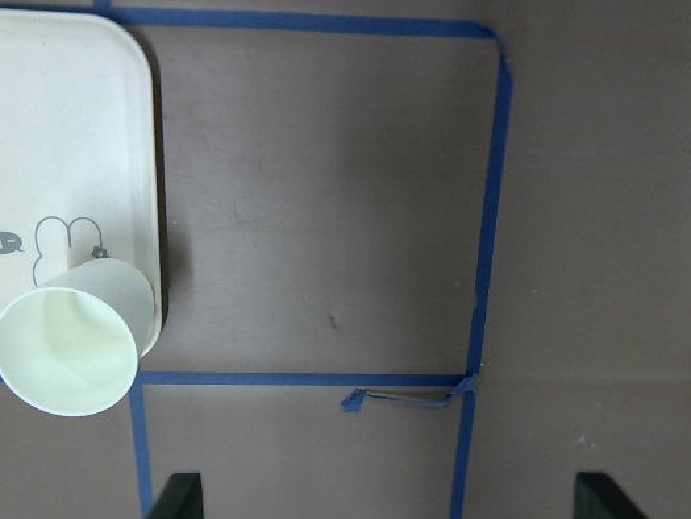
1. Is the spot at pixel 190,75 nearer the camera than the spot at pixel 579,497, or is it the reverse?
The spot at pixel 579,497.
2. Is the spot at pixel 274,54 nearer the camera than the spot at pixel 429,453, or is it the reverse?
The spot at pixel 274,54.
3. Is the spot at pixel 560,391 nearer the camera than the spot at pixel 137,163, or is it the reverse?
The spot at pixel 137,163.
4. Checking: how far is the spot at pixel 269,345 from my camera right now?
42.6 centimeters.
5. What distance is there between the spot at pixel 137,163 and the spot at pixel 274,54?
10.8 centimeters.
